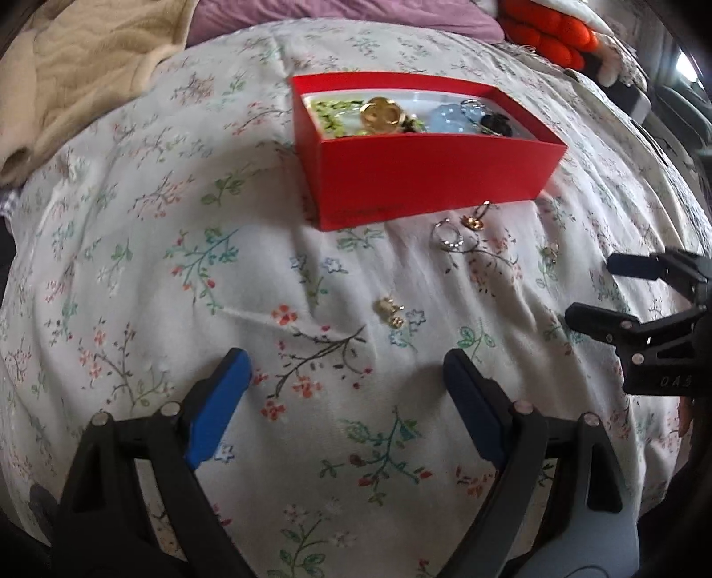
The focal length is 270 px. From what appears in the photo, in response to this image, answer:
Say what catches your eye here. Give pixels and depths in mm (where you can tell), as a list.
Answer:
- silver ring (450, 237)
- gold ring (474, 220)
- beige blanket (75, 75)
- red box (426, 177): 131 mm

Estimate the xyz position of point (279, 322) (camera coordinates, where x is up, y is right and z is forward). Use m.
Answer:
(-0.019, -0.029, 0.119)

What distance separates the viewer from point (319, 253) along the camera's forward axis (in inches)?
5.41

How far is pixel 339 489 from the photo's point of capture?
0.083 m

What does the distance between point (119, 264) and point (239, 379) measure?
0.119 meters

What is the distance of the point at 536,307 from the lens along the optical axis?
12.7 centimetres

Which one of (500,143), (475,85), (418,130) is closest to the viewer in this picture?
(500,143)

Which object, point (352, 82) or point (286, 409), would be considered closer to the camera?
point (286, 409)

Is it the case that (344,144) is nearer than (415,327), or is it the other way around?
(344,144)

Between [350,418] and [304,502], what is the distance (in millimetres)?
41

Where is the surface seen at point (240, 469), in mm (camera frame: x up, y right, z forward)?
(-76, -42, 85)

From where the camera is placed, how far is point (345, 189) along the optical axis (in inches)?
4.92

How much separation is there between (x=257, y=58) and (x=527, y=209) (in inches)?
13.10

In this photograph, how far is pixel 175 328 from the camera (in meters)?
0.113

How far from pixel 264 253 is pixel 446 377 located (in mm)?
104

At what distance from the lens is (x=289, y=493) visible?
0.081m

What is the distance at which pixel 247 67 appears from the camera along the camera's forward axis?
0.783 feet

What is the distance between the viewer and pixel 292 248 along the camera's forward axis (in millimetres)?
137
